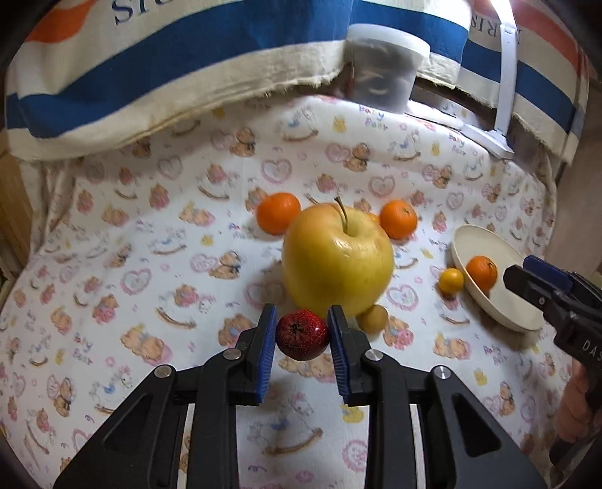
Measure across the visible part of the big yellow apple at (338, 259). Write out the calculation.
Physical span ≈ 8.0 cm
Edges: (282, 262), (393, 257)
Span in the image = sqrt((393 - 282)^2 + (262 - 257)^2) = 111 px
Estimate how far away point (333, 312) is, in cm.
11.3
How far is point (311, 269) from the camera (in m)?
0.145
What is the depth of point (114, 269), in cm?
18.9
